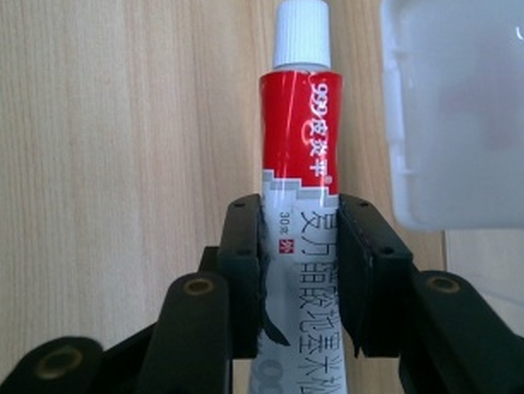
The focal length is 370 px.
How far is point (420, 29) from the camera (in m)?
0.099
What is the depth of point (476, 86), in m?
0.089
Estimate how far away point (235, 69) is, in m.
0.154
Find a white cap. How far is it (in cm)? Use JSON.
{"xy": [303, 19], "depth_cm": 9.2}
